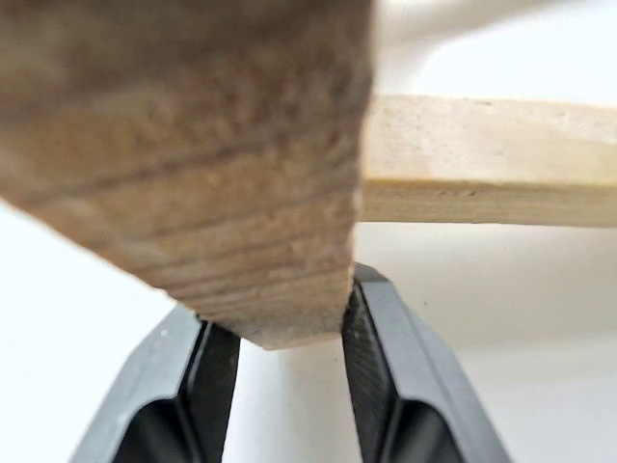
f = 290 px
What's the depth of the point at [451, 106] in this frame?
Approx. 3.4in
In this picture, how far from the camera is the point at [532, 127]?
Approx. 3.3in
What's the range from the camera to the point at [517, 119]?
Approx. 3.4in
